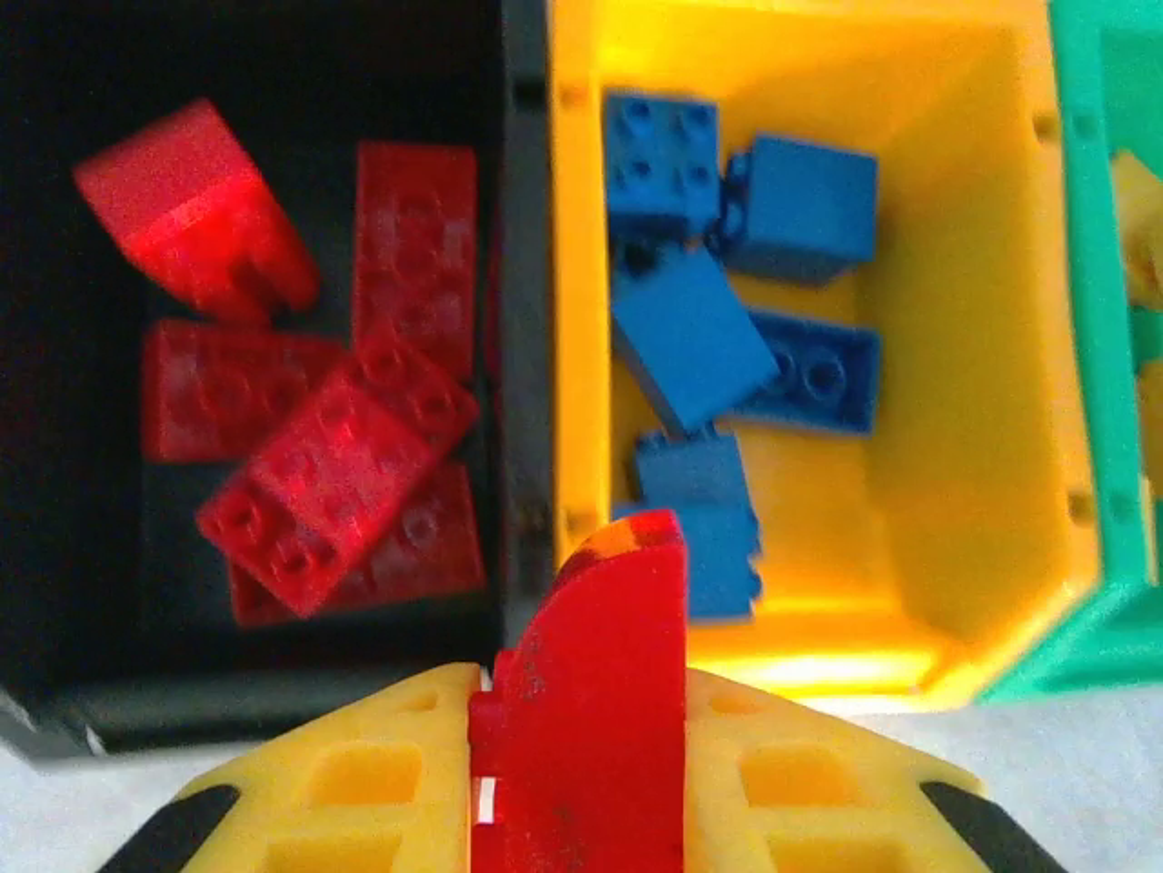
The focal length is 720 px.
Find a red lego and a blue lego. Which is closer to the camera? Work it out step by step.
Red lego: at (175, 191), depth ≈ 14.7 cm
Blue lego: at (796, 222), depth ≈ 20.1 cm
Compare the depths: 14.7 < 20.1
Answer: red lego
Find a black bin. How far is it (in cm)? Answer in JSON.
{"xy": [122, 646], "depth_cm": 18.8}
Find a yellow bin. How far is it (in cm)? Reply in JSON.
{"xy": [931, 544], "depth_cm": 20.0}
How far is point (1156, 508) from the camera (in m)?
0.212
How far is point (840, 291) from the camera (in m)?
0.233
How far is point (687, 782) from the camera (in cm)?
6.2
